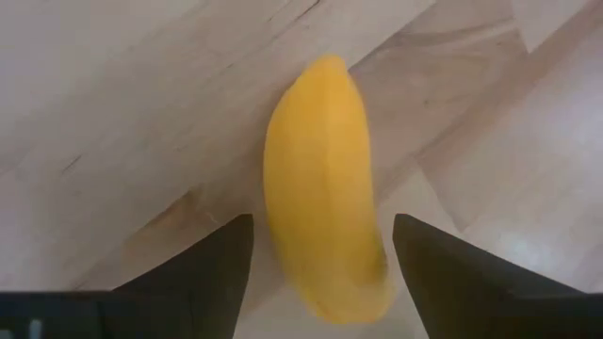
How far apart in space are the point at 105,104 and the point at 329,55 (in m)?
0.075

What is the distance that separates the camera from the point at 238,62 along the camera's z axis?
10.1 centimetres

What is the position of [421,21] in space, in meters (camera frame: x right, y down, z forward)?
(0.049, -0.060, 0.121)

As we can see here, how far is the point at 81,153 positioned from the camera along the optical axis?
0.090 metres

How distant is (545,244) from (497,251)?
3.5 centimetres

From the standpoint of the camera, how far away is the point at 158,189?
3.85 inches

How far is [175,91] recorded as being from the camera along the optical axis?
0.096 metres

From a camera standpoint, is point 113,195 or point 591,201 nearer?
point 113,195

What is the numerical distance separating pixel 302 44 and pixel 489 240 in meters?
0.124

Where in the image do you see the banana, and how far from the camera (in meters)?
(324, 188), 0.083 meters

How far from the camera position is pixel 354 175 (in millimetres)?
87

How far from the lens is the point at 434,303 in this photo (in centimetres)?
8.0

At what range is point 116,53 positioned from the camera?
0.296ft

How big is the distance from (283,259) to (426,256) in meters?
0.042

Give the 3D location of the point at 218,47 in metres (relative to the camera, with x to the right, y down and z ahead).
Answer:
(-0.026, -0.040, 0.098)

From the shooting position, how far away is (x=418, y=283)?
0.290 ft

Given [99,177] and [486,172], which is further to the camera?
[486,172]

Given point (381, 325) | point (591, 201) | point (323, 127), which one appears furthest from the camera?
point (591, 201)
